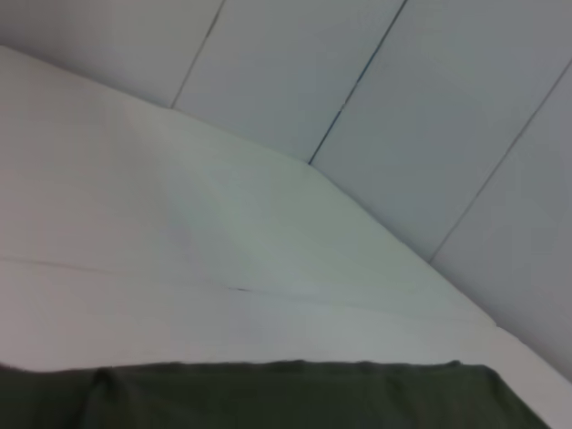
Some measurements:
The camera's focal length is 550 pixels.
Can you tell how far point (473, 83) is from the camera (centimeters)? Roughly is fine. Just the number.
111

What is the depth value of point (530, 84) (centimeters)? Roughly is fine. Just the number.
103

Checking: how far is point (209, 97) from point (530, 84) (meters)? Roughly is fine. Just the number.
0.60

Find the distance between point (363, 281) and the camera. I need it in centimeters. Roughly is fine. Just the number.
77

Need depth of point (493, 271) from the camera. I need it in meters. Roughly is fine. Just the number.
1.02

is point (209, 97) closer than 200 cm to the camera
yep

